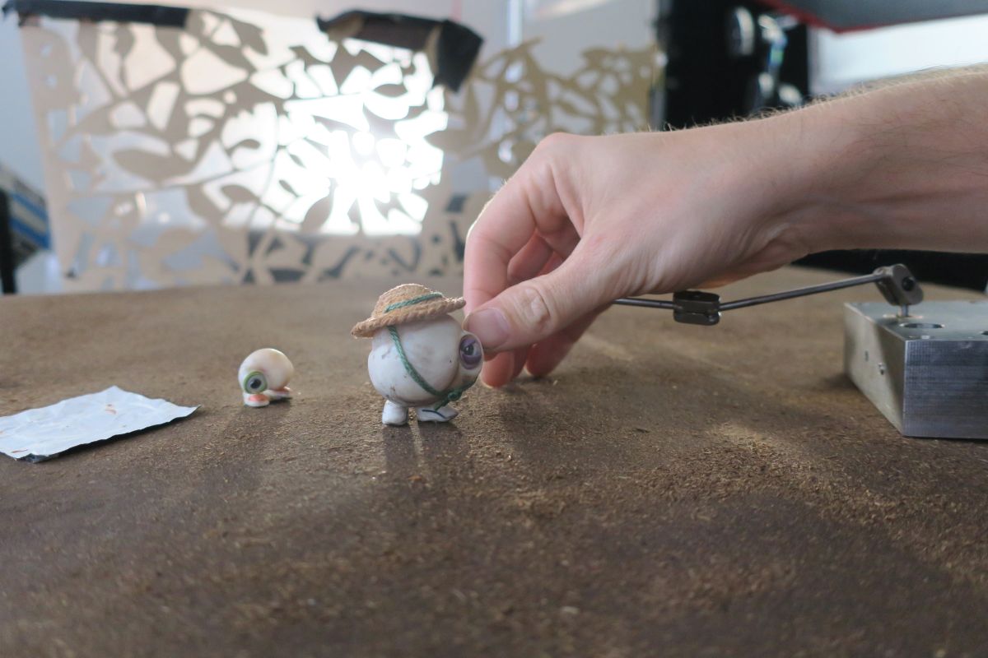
### how far away is the second shell figure near (419, 353) from the camera in this shot
Measure in inches. Leave out the unit.
10.6

### Please report how much more distance separates the camera from the metal armature rig near (711, 303) than from the surface at (472, 552). Measure in inches. Leave out the unit.
3.7

### I want to know how far the straw hat is from the camera. Measure in inches. Leave out the unit.
10.6

### Estimate how far from the lens the green string necklace is. Measure in inches. Leave out the unit.
10.7

### How far is the surface at (970, 420) from where the picture was taken in inches? Leave out the unit.
11.3

### How long would a straight line from the green string necklace near (421, 381) to the metal armature rig near (711, 303) be in inches? Leave out the unit.
4.2

### what depth is the surface at (696, 226) at
Measure in inches. Leave out the unit.
11.1

